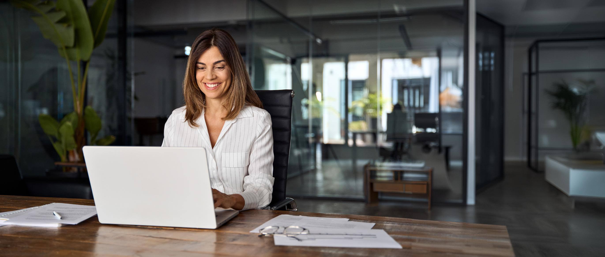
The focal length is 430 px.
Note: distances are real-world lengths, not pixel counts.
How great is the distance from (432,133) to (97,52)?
3976mm

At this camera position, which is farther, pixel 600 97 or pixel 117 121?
pixel 600 97

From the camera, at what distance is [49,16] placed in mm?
3566

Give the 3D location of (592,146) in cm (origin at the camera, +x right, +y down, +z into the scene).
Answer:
(417, 26, 614)

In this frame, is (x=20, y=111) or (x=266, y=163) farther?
(x=20, y=111)

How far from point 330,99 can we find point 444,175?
5.26ft

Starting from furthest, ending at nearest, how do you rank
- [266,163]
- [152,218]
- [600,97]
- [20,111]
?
[600,97] → [20,111] → [266,163] → [152,218]

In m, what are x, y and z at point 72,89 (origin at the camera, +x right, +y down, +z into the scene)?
(-2.63, -0.44, 4.86)

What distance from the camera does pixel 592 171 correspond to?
487 cm

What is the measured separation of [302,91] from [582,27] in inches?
170

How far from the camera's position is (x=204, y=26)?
7766mm

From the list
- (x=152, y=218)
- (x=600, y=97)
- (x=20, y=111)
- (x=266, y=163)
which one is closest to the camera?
(x=152, y=218)

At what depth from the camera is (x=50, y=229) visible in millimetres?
1096

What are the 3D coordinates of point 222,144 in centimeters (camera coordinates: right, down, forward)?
(-32, 6, 169)

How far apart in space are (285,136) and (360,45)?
11.0 feet

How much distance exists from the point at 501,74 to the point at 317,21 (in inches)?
130

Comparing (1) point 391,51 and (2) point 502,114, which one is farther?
(2) point 502,114

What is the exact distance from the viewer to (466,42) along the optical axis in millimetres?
4832

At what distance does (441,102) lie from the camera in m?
4.89

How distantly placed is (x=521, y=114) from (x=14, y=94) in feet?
31.5

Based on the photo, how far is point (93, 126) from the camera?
3.82 m

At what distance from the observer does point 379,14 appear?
500 cm

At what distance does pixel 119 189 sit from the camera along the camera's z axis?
107 cm
